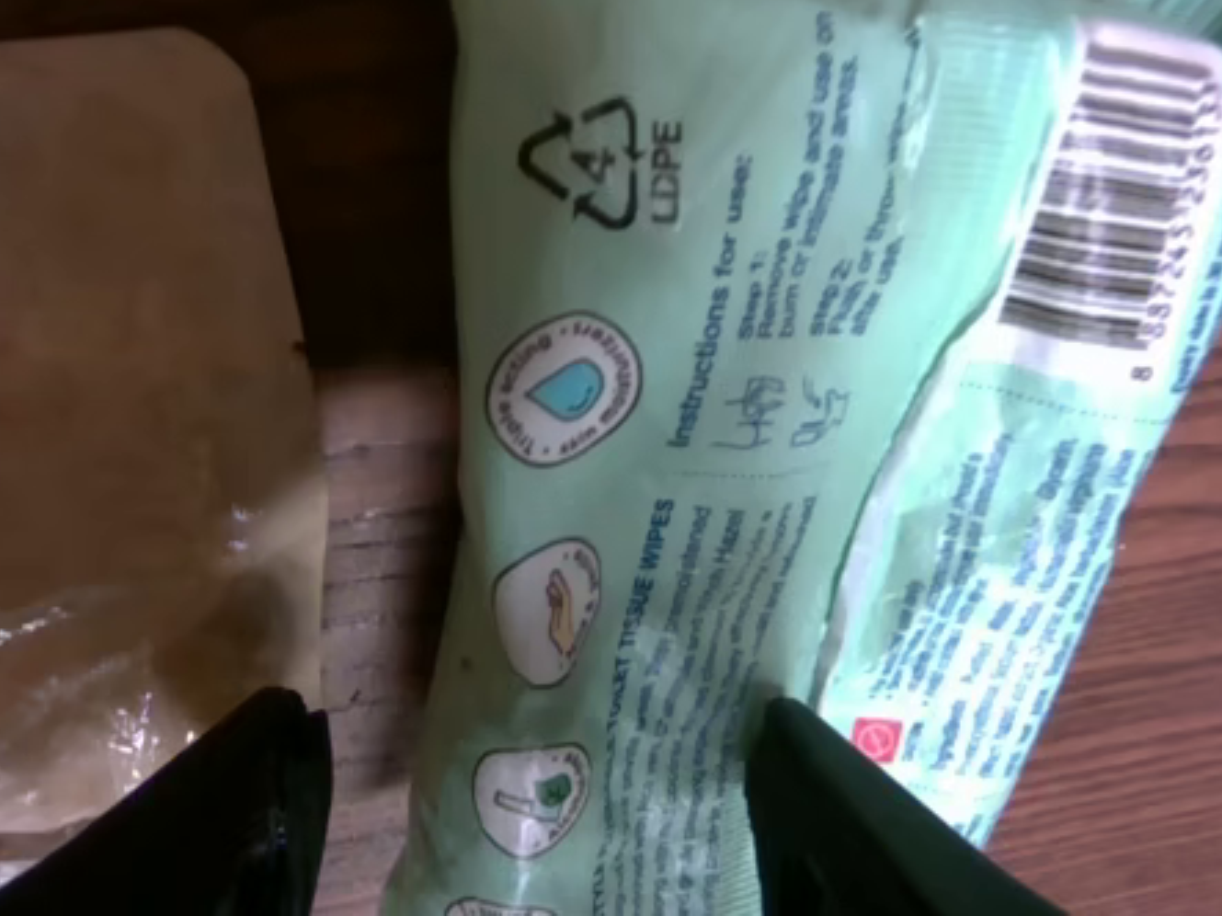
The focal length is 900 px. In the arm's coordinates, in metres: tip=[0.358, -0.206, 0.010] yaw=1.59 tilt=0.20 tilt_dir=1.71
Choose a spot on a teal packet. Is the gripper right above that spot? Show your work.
Teal packet: at (875, 172)
Where the gripper would land: (524, 738)
Offset right in the image: about 0.025 m
Offset up in the image: about 0.060 m
Image right, in the arm's axes = (cos(yaw), sin(yaw)) = (cos(1.59), sin(1.59)) = (-0.019, 1.000)
Image up, in the arm's axes = (-sin(yaw), cos(yaw)) = (-1.000, -0.019)
Move = offset right * image right + offset up * image up = 0.025 * (-0.019, 1.000) + 0.060 * (-1.000, -0.019) = (-0.060, 0.024) m
Target = tip + move = (0.358, -0.206) + (-0.060, 0.024) = (0.298, -0.182) m
Length of the move = sqrt((-0.060)^2 + 0.024^2) = 0.065 m
Lined up (within 0.02 m)? 0.065 >= 0.02, so no
